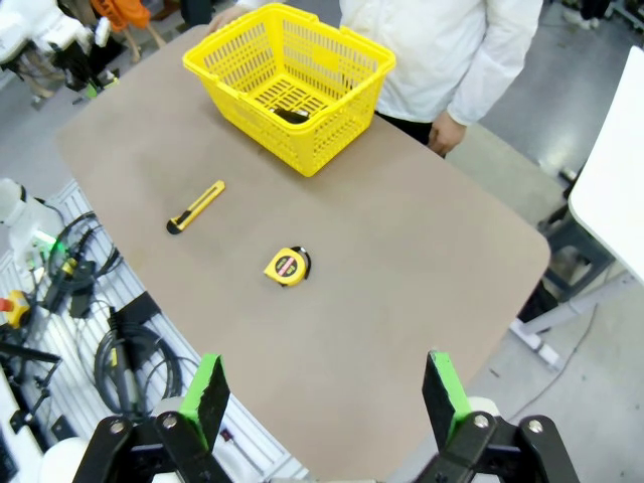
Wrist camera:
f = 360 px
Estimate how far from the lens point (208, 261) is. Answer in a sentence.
It's 64.9 cm away.
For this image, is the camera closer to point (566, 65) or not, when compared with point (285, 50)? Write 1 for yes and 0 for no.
0
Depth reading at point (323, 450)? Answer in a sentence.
It's about 51.2 cm away.
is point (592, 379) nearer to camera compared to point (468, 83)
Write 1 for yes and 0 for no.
0
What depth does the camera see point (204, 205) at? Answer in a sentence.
It's roughly 68.7 cm from the lens.
